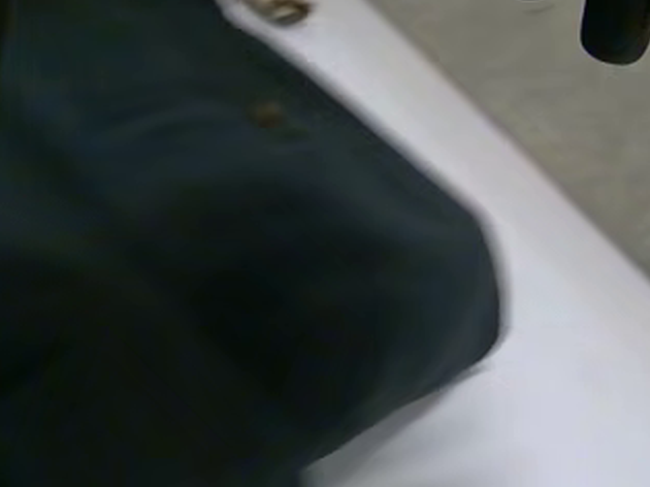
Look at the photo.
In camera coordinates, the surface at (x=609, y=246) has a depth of 67 cm.
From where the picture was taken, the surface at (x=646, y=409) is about 43 cm away.
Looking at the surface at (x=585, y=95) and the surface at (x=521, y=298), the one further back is the surface at (x=585, y=95).
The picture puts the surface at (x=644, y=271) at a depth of 66 cm.
